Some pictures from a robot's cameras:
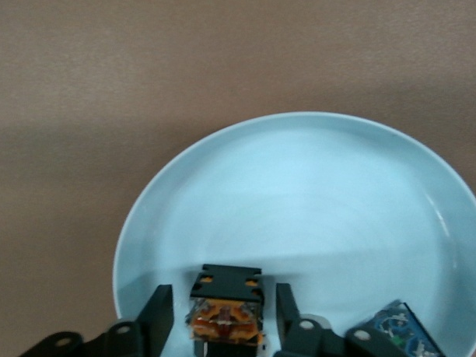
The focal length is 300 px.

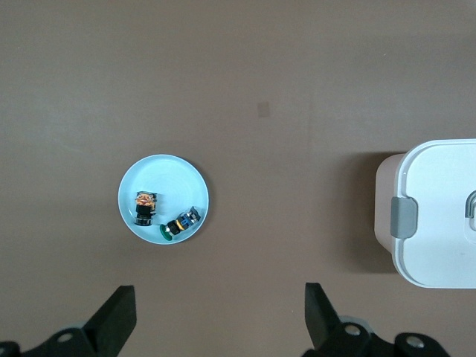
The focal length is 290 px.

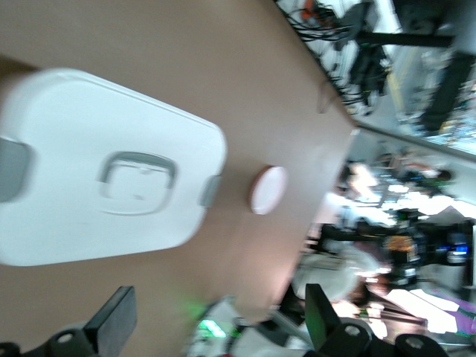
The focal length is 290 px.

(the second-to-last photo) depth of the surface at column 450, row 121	57.8cm.
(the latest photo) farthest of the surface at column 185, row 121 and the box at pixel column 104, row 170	The surface at column 185, row 121.
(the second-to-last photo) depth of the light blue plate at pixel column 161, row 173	59.3cm.
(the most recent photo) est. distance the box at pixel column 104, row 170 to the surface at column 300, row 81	75.2cm.
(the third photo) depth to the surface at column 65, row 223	35.7cm.
